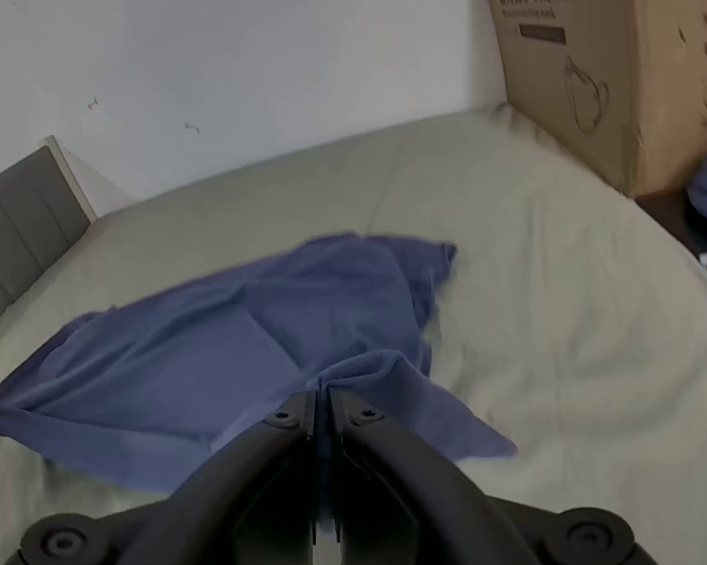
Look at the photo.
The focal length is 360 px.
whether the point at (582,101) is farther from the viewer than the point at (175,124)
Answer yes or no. no
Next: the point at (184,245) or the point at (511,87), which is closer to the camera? the point at (184,245)
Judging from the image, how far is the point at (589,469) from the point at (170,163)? ~125.7 centimetres
